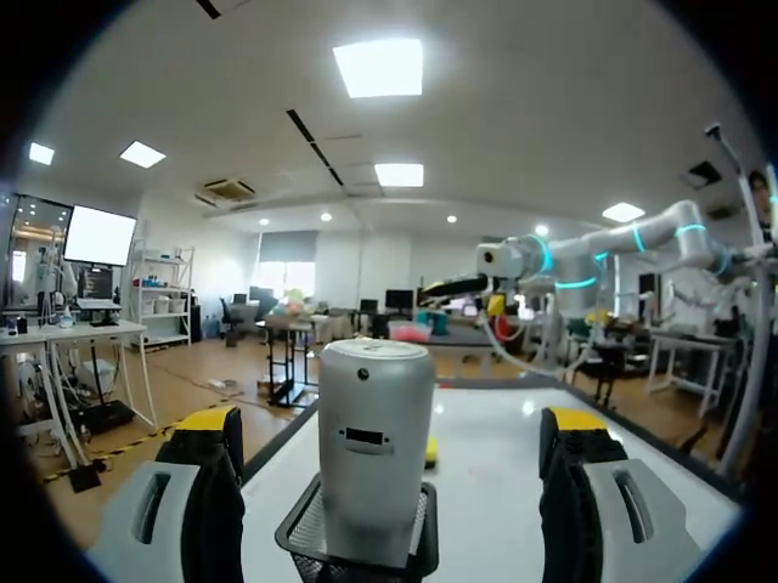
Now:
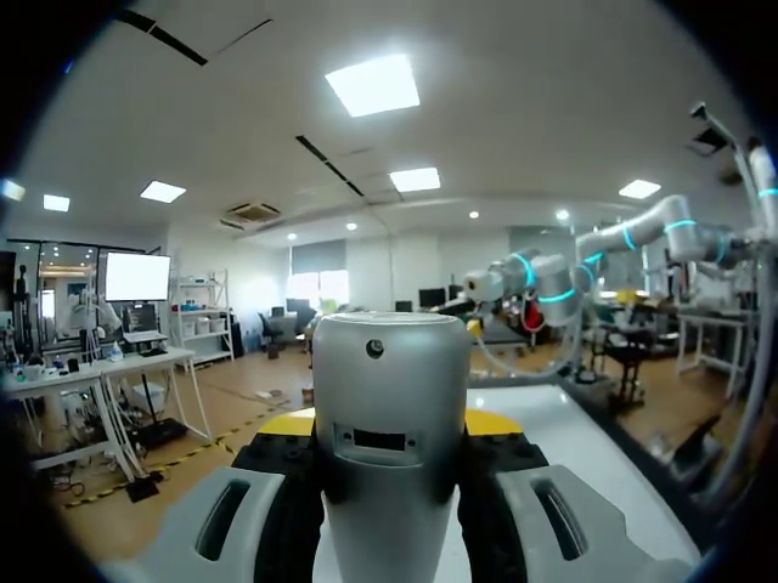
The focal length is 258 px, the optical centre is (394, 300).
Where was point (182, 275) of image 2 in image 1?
[148, 247]
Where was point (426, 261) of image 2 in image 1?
[396, 262]
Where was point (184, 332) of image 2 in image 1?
[142, 309]
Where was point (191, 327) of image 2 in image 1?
[150, 305]
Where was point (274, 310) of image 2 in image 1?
[236, 296]
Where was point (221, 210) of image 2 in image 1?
[197, 184]
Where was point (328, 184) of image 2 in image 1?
[310, 168]
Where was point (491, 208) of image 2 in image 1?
[470, 214]
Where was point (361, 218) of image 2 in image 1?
[338, 209]
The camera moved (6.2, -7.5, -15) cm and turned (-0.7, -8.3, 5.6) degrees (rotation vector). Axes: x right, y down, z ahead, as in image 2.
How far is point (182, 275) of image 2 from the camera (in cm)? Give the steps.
Same point in image 1: (148, 247)
Lens distortion: too large to triangulate
Estimated depth ≈ 345.7 cm
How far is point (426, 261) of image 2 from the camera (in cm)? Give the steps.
Same point in image 1: (396, 262)
Lens distortion: small
Corrected for the turn = (396, 262) rotated by (0.7, 8.3, -5.6) degrees = (430, 256)
Shift in y = 256 − 261 = -5 px, too small to triangulate
Estimated depth ≈ 527.3 cm
